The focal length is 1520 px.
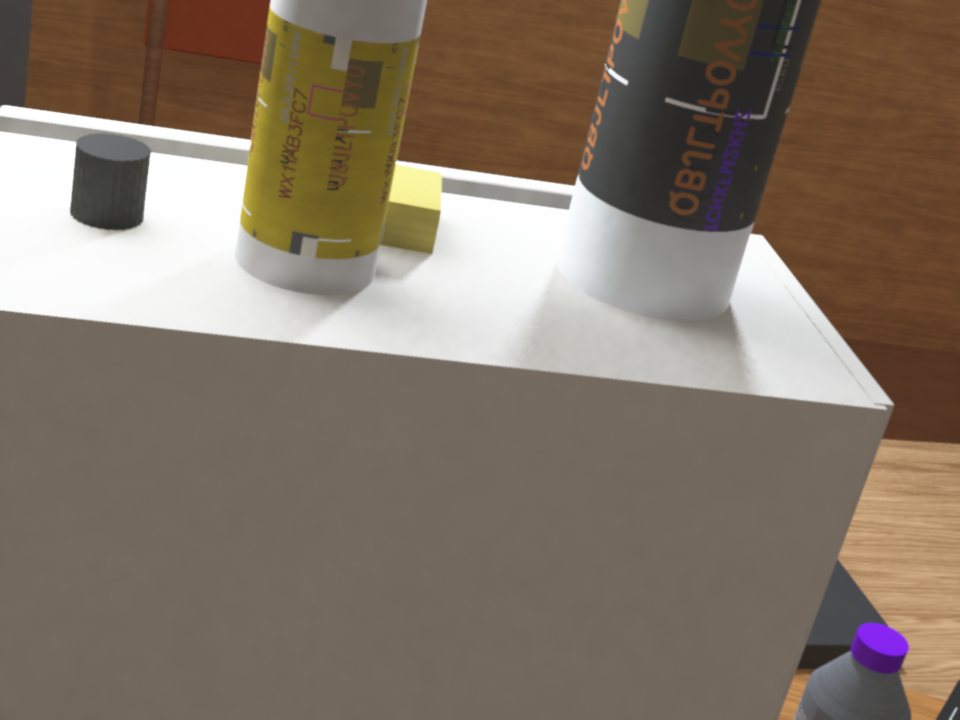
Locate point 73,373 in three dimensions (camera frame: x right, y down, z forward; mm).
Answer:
(-141, 5, 530)

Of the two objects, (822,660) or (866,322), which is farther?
(866,322)

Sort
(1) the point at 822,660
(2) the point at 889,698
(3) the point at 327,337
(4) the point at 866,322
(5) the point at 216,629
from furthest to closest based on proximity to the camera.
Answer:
1. (4) the point at 866,322
2. (1) the point at 822,660
3. (2) the point at 889,698
4. (5) the point at 216,629
5. (3) the point at 327,337

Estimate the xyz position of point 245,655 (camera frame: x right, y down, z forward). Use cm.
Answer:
(-9.2, 11.6, 59.8)

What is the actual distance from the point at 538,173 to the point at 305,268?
2974 mm

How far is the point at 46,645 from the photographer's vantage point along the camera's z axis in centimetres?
58.2

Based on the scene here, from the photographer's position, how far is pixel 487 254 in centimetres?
64.6

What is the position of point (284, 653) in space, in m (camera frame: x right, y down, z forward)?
(-0.077, 0.116, 0.600)

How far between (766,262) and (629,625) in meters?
0.190

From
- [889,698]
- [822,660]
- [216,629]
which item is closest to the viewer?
[216,629]

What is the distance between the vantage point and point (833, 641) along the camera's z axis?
108.5 cm

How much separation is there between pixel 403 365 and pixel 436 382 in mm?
14

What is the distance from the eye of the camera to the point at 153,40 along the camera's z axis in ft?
8.766

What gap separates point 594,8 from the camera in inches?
131.76

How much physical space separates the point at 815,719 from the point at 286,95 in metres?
0.526

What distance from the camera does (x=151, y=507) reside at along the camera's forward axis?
56.0cm

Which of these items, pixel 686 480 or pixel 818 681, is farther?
pixel 818 681

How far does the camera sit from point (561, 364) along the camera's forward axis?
56.5 centimetres

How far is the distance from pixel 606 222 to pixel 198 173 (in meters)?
0.181

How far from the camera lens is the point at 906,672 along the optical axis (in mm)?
1110

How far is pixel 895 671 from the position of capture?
2.859ft

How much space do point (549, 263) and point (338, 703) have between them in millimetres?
203

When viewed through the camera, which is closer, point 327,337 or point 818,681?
point 327,337
